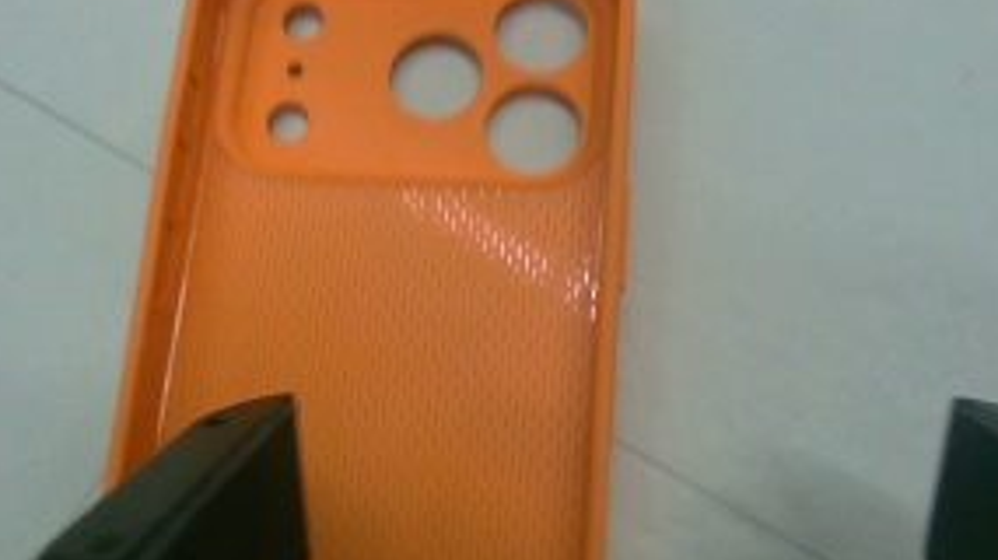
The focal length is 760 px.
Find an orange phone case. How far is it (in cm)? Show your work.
Position in the image: (383, 278)
Edges: (122, 381), (611, 411)
Span in pixels = √((611 - 122)² + (411 - 381)²) = 490 px
True span ≈ 7.8 cm
Depth = focal length × true span / span in pixels = 760 × 7.8 / 490 = 12.1 cm
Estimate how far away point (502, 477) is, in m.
0.12
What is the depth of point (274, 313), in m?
0.13
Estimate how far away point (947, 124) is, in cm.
13.2
